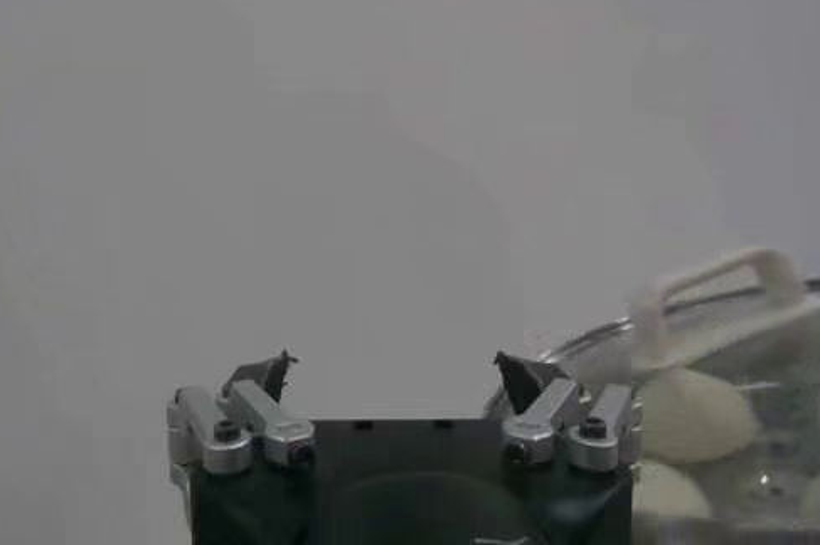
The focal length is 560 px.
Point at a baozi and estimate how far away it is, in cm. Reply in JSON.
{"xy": [692, 412], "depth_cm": 35.6}
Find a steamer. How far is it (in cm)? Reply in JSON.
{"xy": [783, 295], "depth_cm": 38.9}
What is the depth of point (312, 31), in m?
0.593
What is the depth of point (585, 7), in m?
0.593
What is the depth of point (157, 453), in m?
0.623
